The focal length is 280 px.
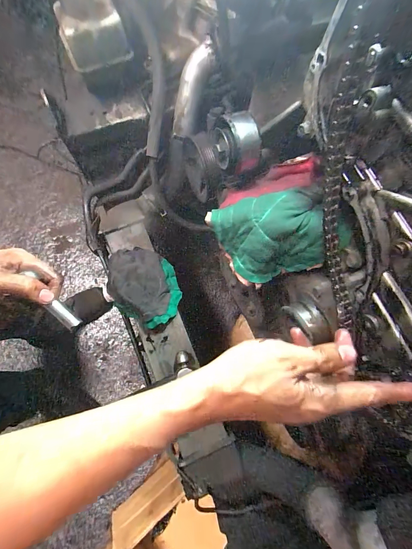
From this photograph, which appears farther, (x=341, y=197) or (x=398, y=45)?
(x=341, y=197)

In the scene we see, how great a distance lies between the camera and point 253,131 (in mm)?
343

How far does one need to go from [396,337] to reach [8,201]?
1.316m

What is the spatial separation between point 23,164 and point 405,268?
4.586 feet

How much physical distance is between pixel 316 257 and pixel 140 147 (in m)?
0.498

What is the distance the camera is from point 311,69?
0.824 feet

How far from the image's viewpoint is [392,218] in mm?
244

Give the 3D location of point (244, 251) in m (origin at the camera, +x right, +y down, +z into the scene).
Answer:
(0.046, -0.028, 0.334)

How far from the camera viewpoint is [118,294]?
0.568 meters

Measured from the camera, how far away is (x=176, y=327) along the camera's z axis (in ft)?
1.866

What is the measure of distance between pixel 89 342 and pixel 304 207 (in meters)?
0.888

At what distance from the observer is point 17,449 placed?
209mm

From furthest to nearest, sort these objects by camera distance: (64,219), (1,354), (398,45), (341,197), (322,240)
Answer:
(64,219)
(1,354)
(322,240)
(341,197)
(398,45)

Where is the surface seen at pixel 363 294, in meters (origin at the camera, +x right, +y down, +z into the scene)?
(0.165, 0.021, 0.290)

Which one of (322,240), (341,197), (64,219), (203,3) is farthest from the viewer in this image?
(64,219)

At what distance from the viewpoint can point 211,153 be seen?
49.8 cm

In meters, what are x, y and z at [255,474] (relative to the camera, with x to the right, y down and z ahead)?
(0.087, 0.347, 0.482)

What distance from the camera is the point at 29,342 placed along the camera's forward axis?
938mm

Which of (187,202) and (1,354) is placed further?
(1,354)

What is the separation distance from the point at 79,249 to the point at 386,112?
1.055 m

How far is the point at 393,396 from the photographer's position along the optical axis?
0.214 meters

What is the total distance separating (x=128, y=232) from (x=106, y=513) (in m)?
0.853

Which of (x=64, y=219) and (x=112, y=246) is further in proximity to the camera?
(x=64, y=219)
